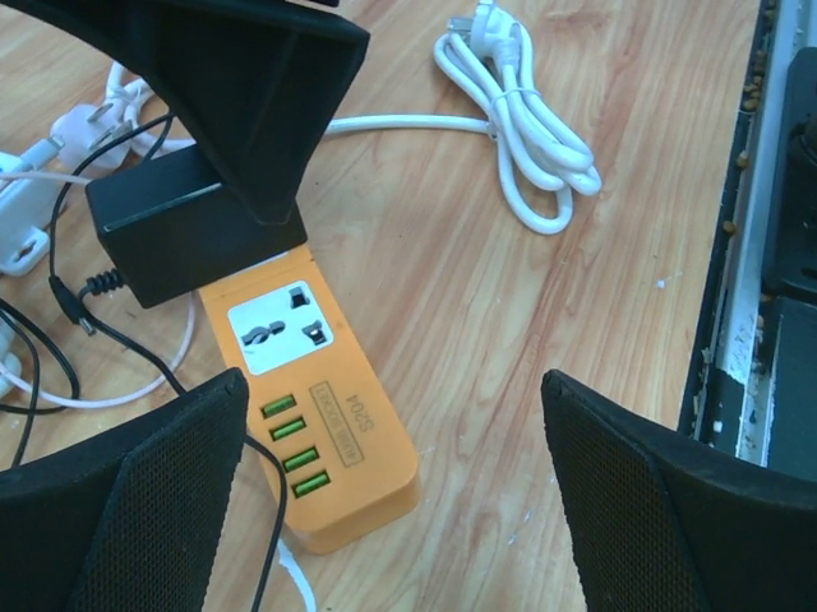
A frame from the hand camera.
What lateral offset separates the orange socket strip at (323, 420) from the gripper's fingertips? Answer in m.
0.025 m to the left
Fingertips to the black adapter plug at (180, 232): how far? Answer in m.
0.109 m
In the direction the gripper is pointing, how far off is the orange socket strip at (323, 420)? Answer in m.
0.013 m
